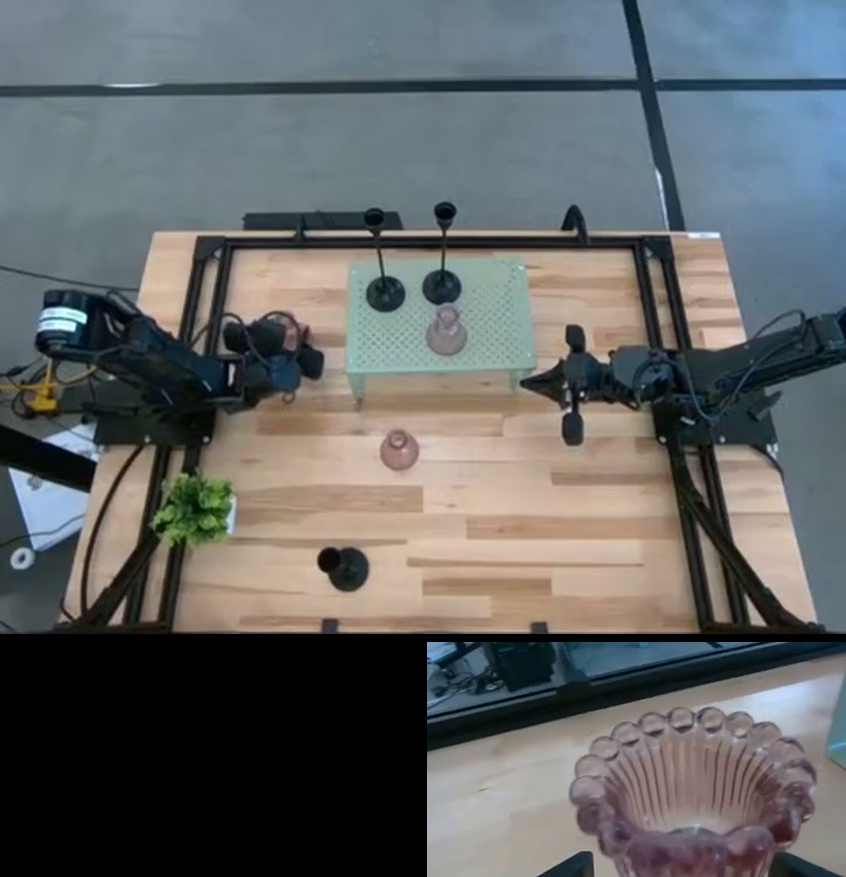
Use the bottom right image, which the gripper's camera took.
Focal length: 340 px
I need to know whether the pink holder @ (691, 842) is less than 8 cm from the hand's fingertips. yes
